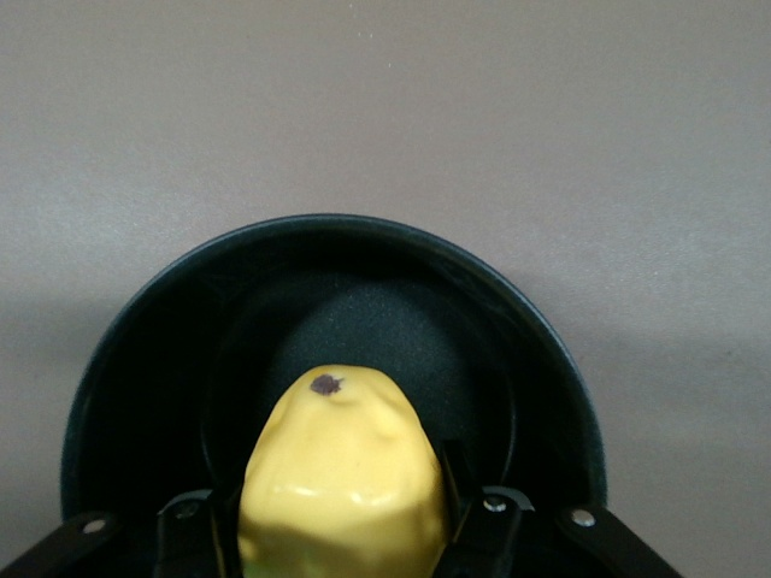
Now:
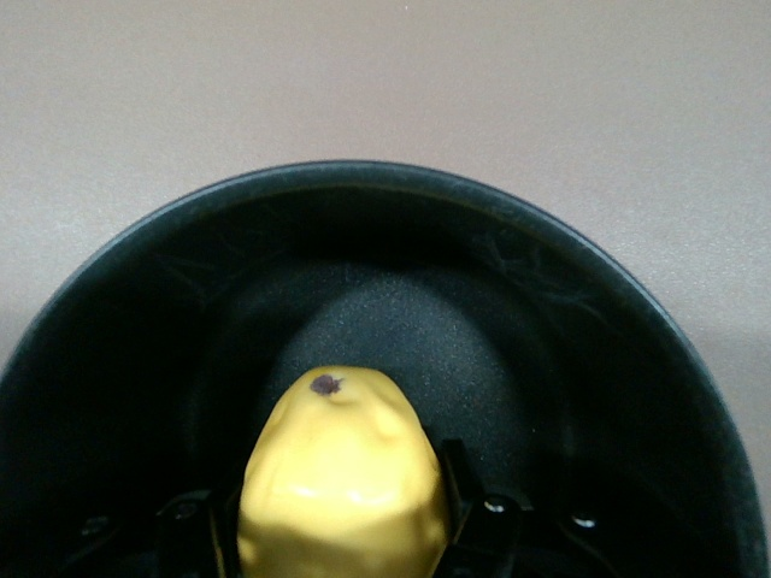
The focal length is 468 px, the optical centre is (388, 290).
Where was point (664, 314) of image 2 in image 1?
[544, 327]
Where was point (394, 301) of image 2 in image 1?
[374, 304]
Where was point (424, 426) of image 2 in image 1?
hidden
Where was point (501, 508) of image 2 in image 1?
on the gripper
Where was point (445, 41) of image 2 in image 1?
[420, 94]
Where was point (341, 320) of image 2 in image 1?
[331, 318]
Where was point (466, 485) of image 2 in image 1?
on the gripper
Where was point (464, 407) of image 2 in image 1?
[427, 389]
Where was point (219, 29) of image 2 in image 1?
[236, 76]
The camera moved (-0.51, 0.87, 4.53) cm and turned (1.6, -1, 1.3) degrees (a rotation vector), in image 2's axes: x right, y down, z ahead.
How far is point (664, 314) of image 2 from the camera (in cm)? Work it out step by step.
Match in image 1: (544, 327)
Lens distortion: small
With the camera's turn undone = (544, 327) rotated by (-1.6, 1, -1.3) degrees = (554, 337)
Disparity in x = 554 - 664 = -110 px
Pixels from centre = 554 - 388 = 166 px
Depth = (focal length × move right - pixels from centre × move ahead) / disparity = (468 × (-0.51) - 166 × 4.53) / (-110) = (-238.68 - 751.98) / (-110) = -990.66 / (-110) = 9.0 cm
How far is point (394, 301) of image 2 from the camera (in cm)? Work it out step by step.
Match in image 1: (374, 304)
Lens distortion: small
With the camera's turn undone = (374, 304) rotated by (-1.6, 1, -1.3) degrees = (383, 317)
Disparity in y = 317 - 301 = 16 px
Pixels from centre = 317 - 290 = 27 px
Depth = (focal length × move down - pixels from centre × move ahead) / disparity = (468 × 0.87 - 27 × 4.53) / 16 = (407.16 - 122.31) / 16 = 284.85 / 16 = 17.8 cm
